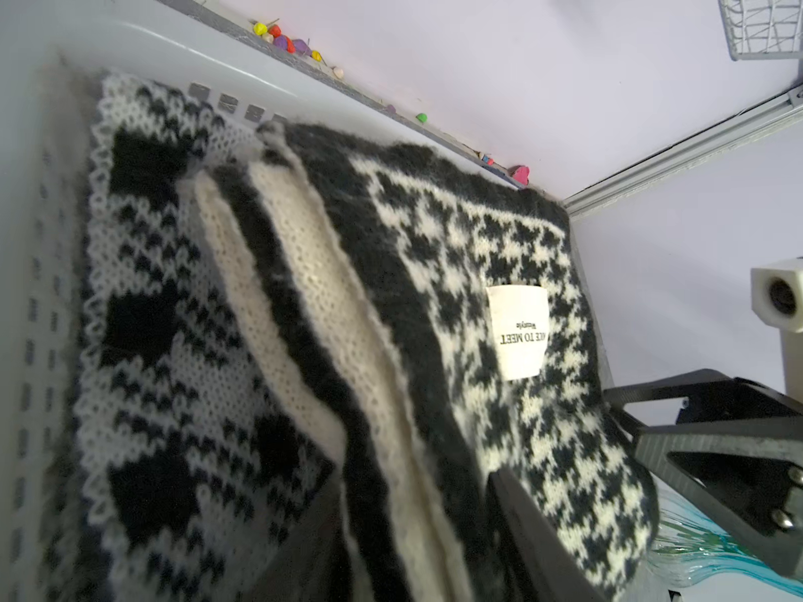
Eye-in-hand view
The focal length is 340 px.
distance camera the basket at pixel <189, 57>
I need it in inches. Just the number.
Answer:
4.6
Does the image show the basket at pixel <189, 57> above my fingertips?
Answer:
yes
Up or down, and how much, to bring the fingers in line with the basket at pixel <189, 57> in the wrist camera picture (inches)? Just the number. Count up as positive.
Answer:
4.1
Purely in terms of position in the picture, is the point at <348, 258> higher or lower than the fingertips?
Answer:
higher
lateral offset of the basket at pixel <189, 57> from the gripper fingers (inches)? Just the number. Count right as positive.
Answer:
-3.1
